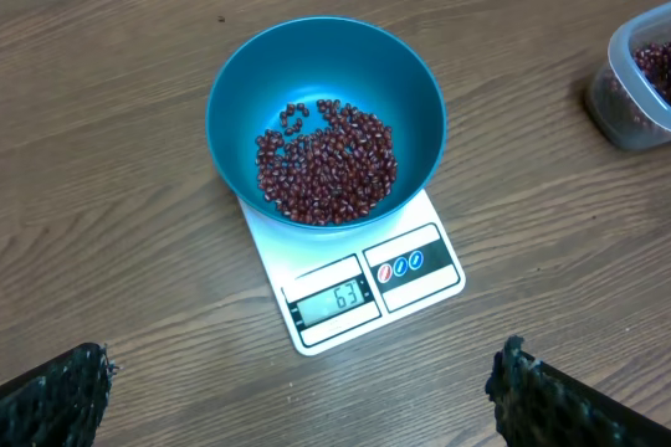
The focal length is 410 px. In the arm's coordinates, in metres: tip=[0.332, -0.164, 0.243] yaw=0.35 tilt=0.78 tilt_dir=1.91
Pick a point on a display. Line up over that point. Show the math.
Display: pixel (334, 302)
Going straight down, the gripper lands at: (300, 361)
Offset right in the picture ~ 0.028 m
Offset up in the picture ~ 0.046 m
Picture right, in the arm's axes = (cos(yaw), sin(yaw)) = (cos(0.35), sin(0.35)) = (0.939, 0.343)
Picture up, in the arm's axes = (-sin(yaw), cos(yaw)) = (-0.343, 0.939)
Move = offset right * picture right + offset up * picture up = 0.028 * (0.939, 0.343) + 0.046 * (-0.343, 0.939) = (0.011, 0.053) m
Goal = tip + move = (0.332, -0.164) + (0.011, 0.053) = (0.343, -0.111) m
Length of the move = sqrt(0.011**2 + 0.053**2) = 0.054 m
Already lined up (within 0.02 m)? 0.054 >= 0.02, so no
